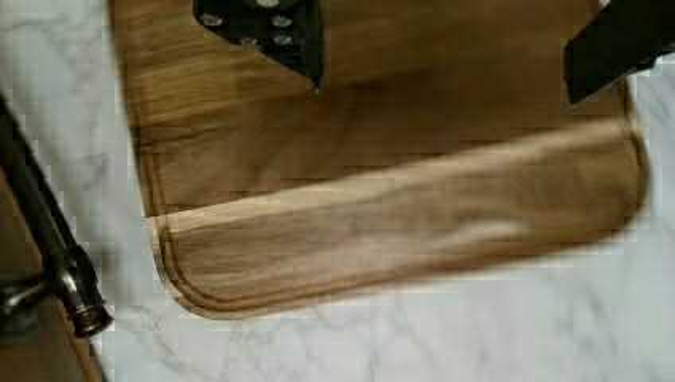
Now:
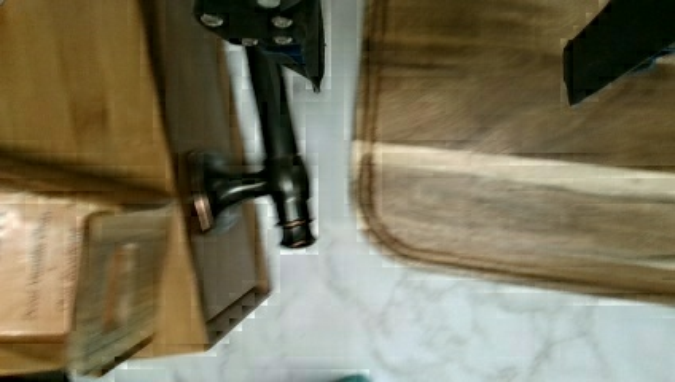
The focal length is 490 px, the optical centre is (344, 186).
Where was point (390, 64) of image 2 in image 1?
[161, 141]
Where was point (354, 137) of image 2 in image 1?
[147, 214]
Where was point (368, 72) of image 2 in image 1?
[143, 152]
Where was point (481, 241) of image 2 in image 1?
[286, 272]
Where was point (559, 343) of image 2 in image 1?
[386, 342]
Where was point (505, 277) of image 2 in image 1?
[316, 298]
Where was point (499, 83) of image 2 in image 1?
[258, 133]
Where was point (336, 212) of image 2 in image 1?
[152, 289]
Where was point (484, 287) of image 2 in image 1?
[306, 314]
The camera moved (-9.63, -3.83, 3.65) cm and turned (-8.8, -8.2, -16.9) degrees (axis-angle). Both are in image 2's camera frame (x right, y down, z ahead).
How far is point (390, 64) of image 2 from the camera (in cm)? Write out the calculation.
Same point in image 1: (161, 141)
Lens distortion: small
Corrected for the turn = (161, 141) rotated by (8.8, 8.2, 16.9) degrees = (263, 26)
Disparity in x = 263 - 390 = -127 px
Pixels from centre = 263 - 344 = -81 px
Depth = (focal length × move right - pixels from centre × move ahead) / disparity = (490 × (-9.63) - (-81) × 3.65) / (-127) = (-4718.7 - (-295.65)) / (-127) = -4423.05 / (-127) = 34.8 cm
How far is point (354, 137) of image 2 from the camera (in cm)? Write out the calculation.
Same point in image 1: (147, 214)
Lens distortion: small
Corrected for the turn = (147, 214) rotated by (8.8, 8.2, 16.9) degrees = (233, 93)
Disparity in x = 233 - 354 = -121 px
Pixels from centre = 233 - 344 = -111 px
Depth = (focal length × move right - pixels from centre × move ahead) / disparity = (490 × (-9.63) - (-111) × 3.65) / (-121) = (-4718.7 - (-405.15)) / (-121) = -4313.55 / (-121) = 35.6 cm
